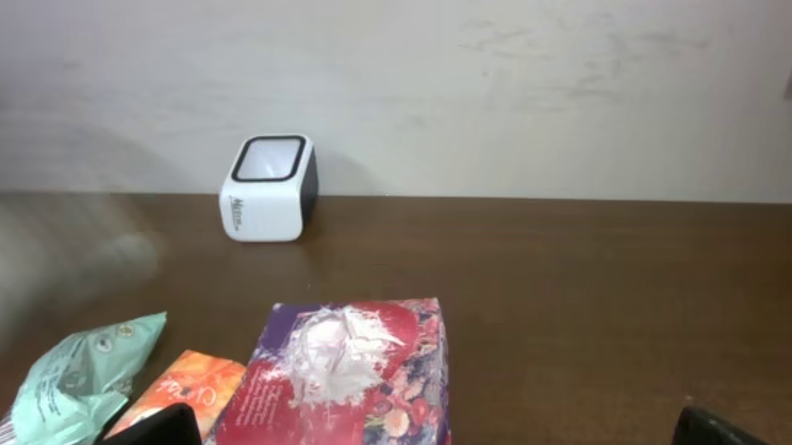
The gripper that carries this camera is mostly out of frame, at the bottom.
Query: Must the end effector translate rightward to align with the purple tissue pack? (yes/no)
Result: no
Query: Please estimate how far the purple tissue pack lies ahead of the gripper tips along its pointing axis. No need to be exact. Tell me briefly.
Result: 12 cm ahead.
